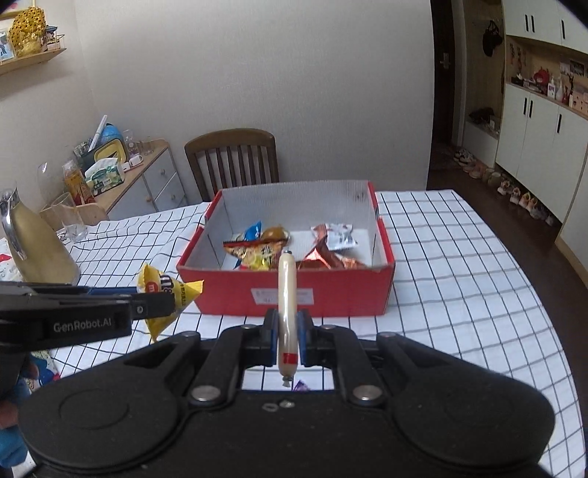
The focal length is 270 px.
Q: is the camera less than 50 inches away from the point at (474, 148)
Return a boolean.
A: false
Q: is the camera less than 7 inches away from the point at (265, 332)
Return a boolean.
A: true
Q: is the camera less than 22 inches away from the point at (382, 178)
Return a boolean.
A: false
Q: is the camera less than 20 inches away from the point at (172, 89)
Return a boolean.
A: false
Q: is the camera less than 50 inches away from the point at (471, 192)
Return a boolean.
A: false
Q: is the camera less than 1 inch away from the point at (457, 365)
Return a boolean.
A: false
